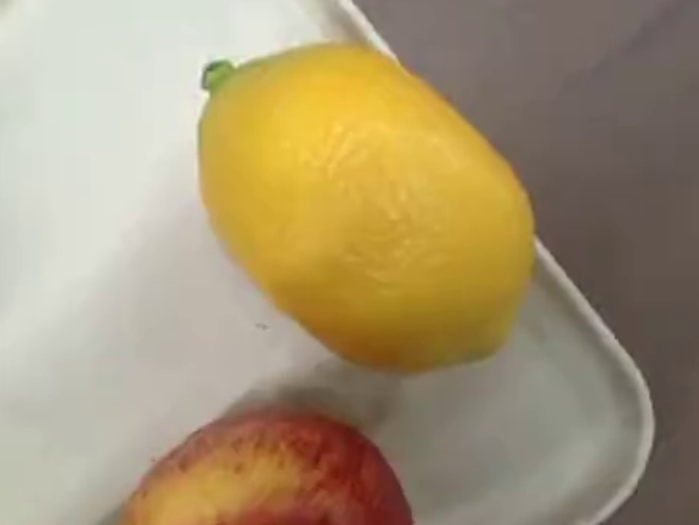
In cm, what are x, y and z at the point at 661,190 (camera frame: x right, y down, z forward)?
(8.5, -1.9, 21.0)

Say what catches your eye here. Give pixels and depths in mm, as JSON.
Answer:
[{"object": "yellow oval lemon", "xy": [368, 205], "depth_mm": 149}]

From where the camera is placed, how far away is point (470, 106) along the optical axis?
0.208 m

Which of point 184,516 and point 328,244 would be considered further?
point 328,244

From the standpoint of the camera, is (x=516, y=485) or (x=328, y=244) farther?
(x=516, y=485)

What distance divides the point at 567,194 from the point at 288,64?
9.1cm

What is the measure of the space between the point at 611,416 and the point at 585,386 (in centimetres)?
1.2

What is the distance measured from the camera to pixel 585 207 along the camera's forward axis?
0.689 feet

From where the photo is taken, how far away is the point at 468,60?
0.680ft

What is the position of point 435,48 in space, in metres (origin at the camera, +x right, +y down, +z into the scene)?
(0.023, -0.057, 0.207)

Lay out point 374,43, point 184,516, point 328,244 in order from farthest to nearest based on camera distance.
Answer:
point 374,43, point 328,244, point 184,516

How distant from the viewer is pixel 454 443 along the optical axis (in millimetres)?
211

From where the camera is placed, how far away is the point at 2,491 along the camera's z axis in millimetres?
212

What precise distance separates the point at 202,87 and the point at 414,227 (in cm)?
7.2

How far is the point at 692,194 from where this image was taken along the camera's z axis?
0.210m

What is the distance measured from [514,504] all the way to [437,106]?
0.119 meters

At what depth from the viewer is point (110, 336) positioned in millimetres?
210

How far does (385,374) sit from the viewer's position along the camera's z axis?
0.689 ft
